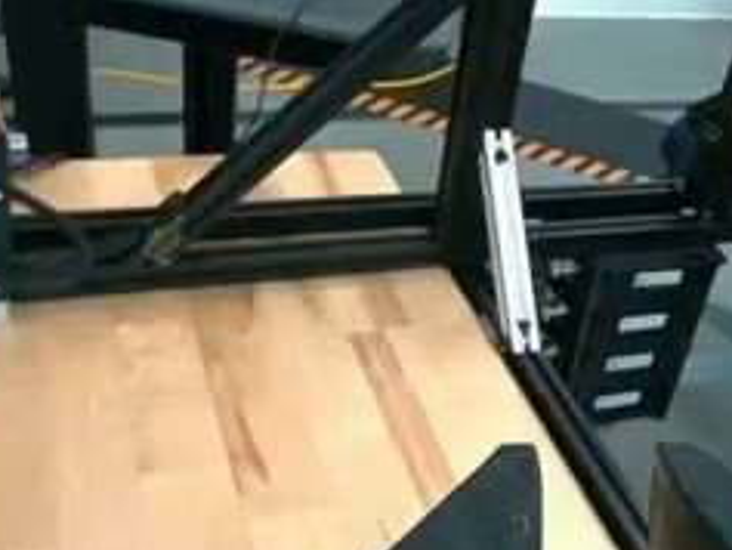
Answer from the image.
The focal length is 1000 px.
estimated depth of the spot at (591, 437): 0.614 meters
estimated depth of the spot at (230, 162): 0.683 meters
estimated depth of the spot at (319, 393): 0.627 meters
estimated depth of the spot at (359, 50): 0.668 meters
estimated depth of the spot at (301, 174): 0.855 meters
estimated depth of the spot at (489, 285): 0.742 meters
